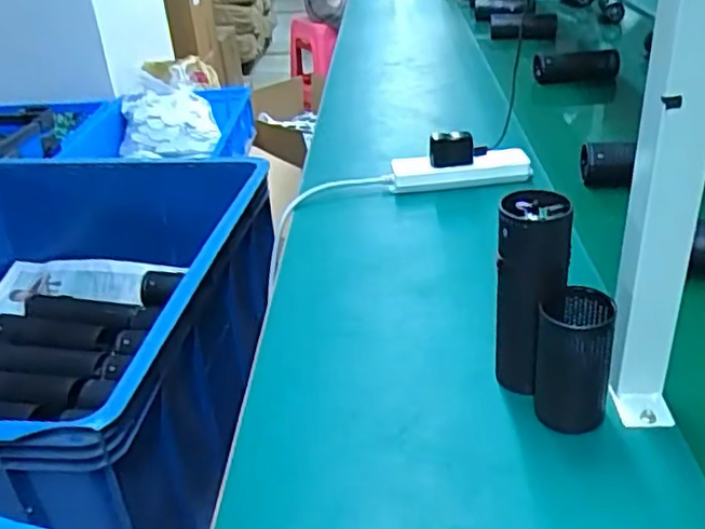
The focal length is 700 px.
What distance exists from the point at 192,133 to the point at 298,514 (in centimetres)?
155.1

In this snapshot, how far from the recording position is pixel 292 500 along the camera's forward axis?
49.9 cm

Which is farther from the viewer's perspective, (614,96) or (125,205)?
(614,96)

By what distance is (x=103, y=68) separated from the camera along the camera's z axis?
6.586 ft

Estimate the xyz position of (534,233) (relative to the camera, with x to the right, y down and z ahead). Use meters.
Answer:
(0.133, -0.022, 0.501)

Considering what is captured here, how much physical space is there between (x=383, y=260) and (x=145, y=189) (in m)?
0.463

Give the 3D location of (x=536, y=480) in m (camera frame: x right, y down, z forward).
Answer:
(0.133, 0.157, 0.495)

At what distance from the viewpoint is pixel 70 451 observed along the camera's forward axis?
0.581 metres

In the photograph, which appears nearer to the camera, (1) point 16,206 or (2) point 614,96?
(1) point 16,206

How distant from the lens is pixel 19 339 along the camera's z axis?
1000mm

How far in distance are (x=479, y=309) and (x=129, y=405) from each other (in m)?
0.329

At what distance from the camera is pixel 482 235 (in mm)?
820

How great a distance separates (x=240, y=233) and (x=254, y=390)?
0.356 meters

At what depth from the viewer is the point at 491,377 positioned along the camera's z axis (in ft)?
1.928

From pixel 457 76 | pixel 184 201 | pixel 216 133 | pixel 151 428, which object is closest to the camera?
pixel 151 428

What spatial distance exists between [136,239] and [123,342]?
18.8cm

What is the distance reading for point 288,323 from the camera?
688 mm

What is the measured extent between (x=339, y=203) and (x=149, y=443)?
15.72 inches

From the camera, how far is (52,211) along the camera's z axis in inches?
44.25

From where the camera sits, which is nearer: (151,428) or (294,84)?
(151,428)

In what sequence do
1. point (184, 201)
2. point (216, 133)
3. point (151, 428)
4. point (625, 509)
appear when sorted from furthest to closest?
point (216, 133), point (184, 201), point (151, 428), point (625, 509)

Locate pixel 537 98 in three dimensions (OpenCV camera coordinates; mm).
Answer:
(390, -350, 1457)

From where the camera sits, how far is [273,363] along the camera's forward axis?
2.070 feet
